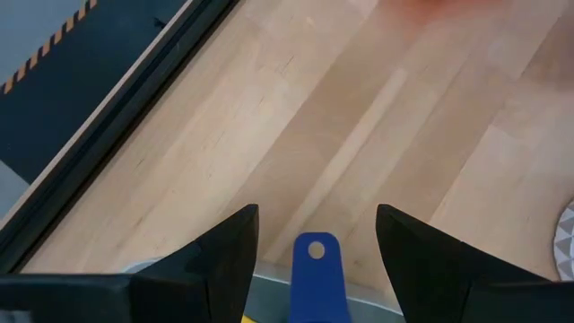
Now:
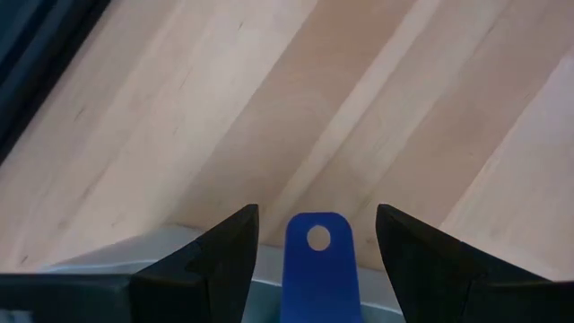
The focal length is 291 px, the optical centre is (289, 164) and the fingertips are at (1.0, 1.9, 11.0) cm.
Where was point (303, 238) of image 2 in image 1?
[305, 250]
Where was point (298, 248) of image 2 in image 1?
[301, 257]
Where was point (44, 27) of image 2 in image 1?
[128, 104]
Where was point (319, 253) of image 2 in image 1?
[317, 261]
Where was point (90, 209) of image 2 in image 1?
[141, 235]
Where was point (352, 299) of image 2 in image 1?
[340, 295]
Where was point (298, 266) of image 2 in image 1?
[302, 271]
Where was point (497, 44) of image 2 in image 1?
[442, 116]
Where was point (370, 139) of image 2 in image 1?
[354, 183]
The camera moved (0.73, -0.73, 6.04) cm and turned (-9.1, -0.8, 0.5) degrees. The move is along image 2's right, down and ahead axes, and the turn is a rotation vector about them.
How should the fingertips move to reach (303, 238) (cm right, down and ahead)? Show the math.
In image 1: (305, 250)
Lens distortion: small
Without the rotation = (305, 250) rotated by (9.1, 0.8, -0.5) degrees = (309, 202)
Shift in y = 202 - 238 = -36 px
Pixels from centre = 202 - 164 = 38 px
Depth = (focal length · move down - pixels from centre · move ahead) / shift = (291 · (-0.73) - 38 · 6.04) / (-36) = (-212.43 - 229.52) / (-36) = -441.95 / (-36) = 12.3 cm
Right of the camera = (x - centre x) · depth / focal length = (303 - 289) · 12.3 / 291 = 0.6 cm
Down from the camera = (y - centre y) · depth / focal length = (238 - 164) · 12.3 / 291 = 3.1 cm
Offset = (right, down, depth) - fingertips = (0.6, 3.1, 12.3) - (1.0, 1.9, 11.0) = (-0.4, 1.2, 1.3) cm
Between the fingers? maybe
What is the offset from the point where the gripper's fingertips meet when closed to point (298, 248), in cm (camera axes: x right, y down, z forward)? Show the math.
In image 1: (301, 257)
Lens distortion: small
Without the rotation = (301, 257) rotated by (9.1, 0.8, -0.5) degrees = (305, 208)
Shift in y = 208 - 248 = -40 px
Pixels from centre = 208 - 164 = 44 px
Depth = (focal length · move down - pixels from centre · move ahead) / shift = (291 · (-0.73) - 44 · 6.04) / (-40) = (-212.43 - 265.76) / (-40) = -478.19 / (-40) = 12.0 cm
Right of the camera = (x - centre x) · depth / focal length = (298 - 289) · 12.0 / 291 = 0.4 cm
Down from the camera = (y - centre y) · depth / focal length = (248 - 164) · 12.0 / 291 = 3.5 cm
Offset = (right, down, depth) - fingertips = (0.4, 3.5, 12.0) - (1.0, 1.9, 11.0) = (-0.6, 1.6, 1.0) cm
Between the fingers? maybe
